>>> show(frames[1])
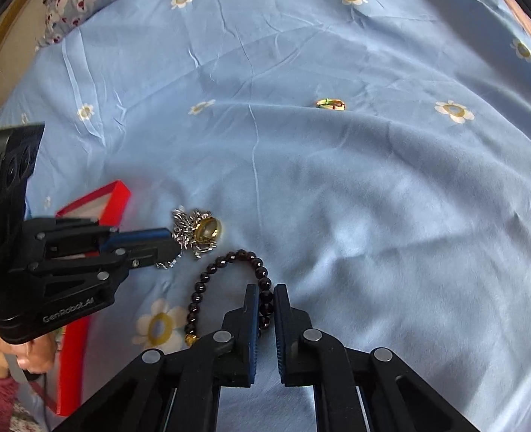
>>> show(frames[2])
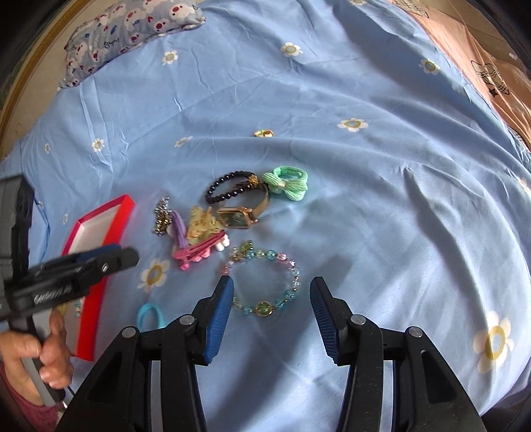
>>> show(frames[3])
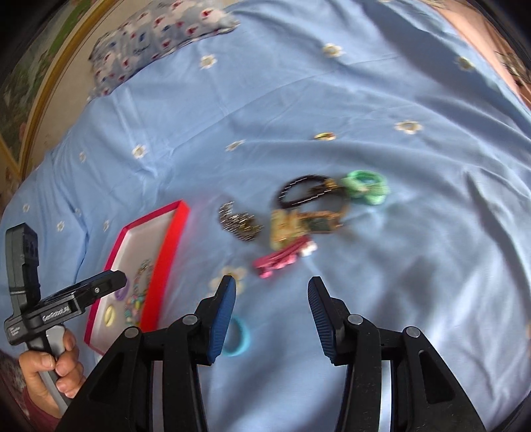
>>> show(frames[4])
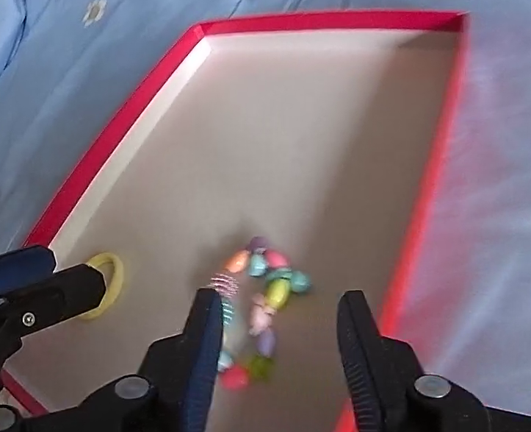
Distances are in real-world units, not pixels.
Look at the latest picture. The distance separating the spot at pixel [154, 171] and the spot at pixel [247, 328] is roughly 13.6 centimetres.
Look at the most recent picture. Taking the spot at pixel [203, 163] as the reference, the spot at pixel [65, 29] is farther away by 31.1 centimetres.
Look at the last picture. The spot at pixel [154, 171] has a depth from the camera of 28.8 centimetres.
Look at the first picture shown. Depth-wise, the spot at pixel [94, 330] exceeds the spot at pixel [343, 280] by 3.6 centimetres.
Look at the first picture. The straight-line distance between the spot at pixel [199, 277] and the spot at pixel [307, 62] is 31.8 centimetres.
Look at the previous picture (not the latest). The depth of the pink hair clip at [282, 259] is 19.0 centimetres.
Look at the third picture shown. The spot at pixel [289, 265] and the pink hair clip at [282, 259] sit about 0.9 centimetres from each other.
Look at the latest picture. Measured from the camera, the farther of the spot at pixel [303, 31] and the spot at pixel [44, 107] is the spot at pixel [44, 107].
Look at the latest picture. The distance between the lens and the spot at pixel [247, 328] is 19.7 centimetres.
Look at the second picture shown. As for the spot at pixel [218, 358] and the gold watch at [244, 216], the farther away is the gold watch at [244, 216].
